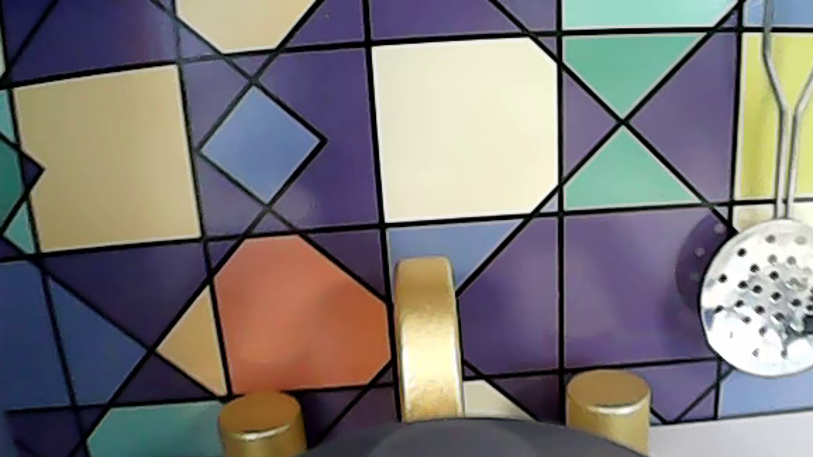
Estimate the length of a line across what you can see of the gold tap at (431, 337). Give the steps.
Physical size ≈ 1.8 cm
Edges: (395, 340), (458, 336)
Size in pixels = √((458 − 395)² + (340 − 336)²) = 63 px
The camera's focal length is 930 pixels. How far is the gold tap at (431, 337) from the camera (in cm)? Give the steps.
Depth = focal length × physical size ÷ size in pixels = 930 × 1.8 ÷ 63 = 26.6 cm
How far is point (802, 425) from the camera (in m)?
0.353
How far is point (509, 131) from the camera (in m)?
0.293
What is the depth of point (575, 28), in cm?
28.0
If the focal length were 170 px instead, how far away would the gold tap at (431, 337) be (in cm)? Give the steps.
Depth = focal length × physical size ÷ size in pixels = 170 × 1.8 ÷ 63 = 4.9 cm
